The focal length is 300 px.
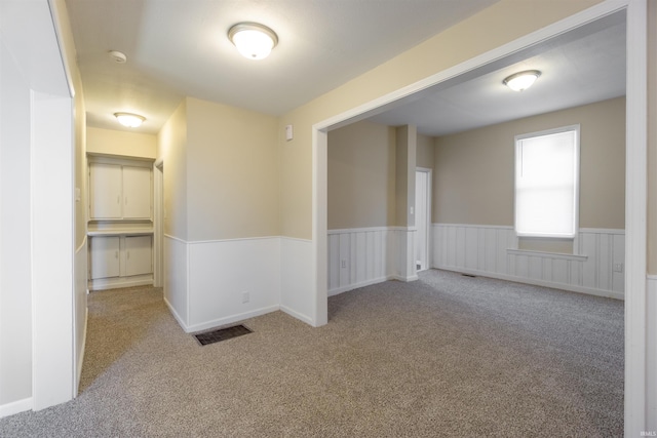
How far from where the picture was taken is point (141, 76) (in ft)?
8.82

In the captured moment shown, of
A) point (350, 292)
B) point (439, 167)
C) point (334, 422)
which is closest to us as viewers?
point (334, 422)

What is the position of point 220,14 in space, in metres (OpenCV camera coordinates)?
(-0.67, -1.26, 1.85)

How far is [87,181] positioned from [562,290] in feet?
24.0

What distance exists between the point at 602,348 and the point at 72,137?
14.6ft

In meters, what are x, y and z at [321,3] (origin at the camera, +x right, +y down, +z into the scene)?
(-0.04, -1.28, 1.77)

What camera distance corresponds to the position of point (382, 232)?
5.07 metres

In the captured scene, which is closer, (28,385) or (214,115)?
(28,385)

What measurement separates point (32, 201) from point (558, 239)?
608 centimetres

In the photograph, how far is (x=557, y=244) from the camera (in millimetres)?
4645

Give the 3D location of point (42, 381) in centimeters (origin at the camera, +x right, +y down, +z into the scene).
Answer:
(-179, 102, 188)

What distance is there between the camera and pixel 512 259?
5109 millimetres

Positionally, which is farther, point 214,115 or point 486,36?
point 214,115

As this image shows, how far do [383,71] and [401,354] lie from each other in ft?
7.83

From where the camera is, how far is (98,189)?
185 inches

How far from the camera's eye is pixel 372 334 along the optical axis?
2.97 m

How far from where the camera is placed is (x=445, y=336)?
290cm

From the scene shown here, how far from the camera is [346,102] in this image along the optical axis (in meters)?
2.83

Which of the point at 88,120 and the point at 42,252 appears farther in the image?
the point at 88,120

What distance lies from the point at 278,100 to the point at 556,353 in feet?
11.6

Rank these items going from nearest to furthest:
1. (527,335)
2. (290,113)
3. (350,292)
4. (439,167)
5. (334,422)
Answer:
(334,422) → (527,335) → (290,113) → (350,292) → (439,167)

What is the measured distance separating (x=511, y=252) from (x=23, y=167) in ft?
19.8

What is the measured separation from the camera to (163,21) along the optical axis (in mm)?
1916
